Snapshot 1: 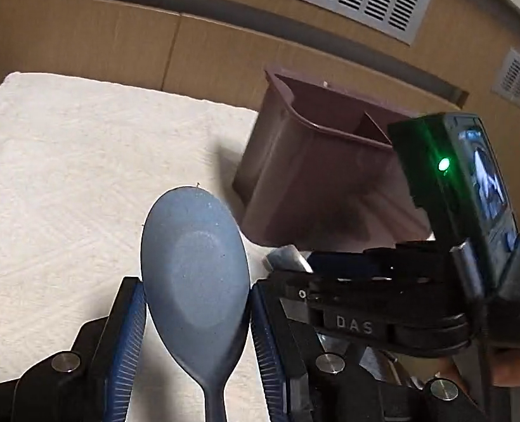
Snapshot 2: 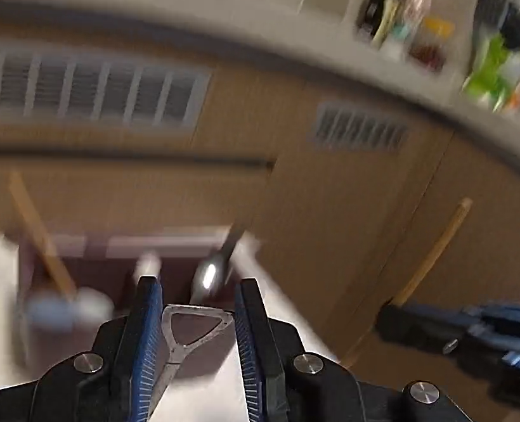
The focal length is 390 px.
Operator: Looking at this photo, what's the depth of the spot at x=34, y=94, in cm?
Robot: The spot at x=34, y=94 sits about 32.2 centimetres away.
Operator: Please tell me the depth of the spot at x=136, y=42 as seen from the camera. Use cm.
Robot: About 35.7 centimetres.
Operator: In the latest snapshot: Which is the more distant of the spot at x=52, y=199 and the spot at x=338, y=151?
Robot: The spot at x=338, y=151.
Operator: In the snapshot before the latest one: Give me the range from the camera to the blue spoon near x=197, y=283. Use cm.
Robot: I'd say 10.7 centimetres.
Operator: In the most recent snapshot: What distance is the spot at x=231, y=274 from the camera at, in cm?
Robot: Estimated at 33.7 centimetres.
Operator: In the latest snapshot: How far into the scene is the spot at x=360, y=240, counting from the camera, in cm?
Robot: The camera is 85.7 centimetres from the spot at x=360, y=240.
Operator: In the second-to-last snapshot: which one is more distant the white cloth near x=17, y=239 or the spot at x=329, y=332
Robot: It's the white cloth near x=17, y=239.
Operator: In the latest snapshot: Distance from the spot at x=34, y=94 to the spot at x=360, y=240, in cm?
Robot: ~71.8 centimetres
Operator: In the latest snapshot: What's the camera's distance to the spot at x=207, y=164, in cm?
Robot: Depth: 50.3 centimetres.
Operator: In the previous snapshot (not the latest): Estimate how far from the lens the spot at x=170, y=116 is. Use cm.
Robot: Roughly 37.3 centimetres from the viewpoint.
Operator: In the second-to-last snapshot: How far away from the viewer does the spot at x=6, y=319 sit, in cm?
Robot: The depth is 16.4 centimetres.
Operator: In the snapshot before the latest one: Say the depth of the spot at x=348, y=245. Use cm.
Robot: Approximately 30.9 centimetres.
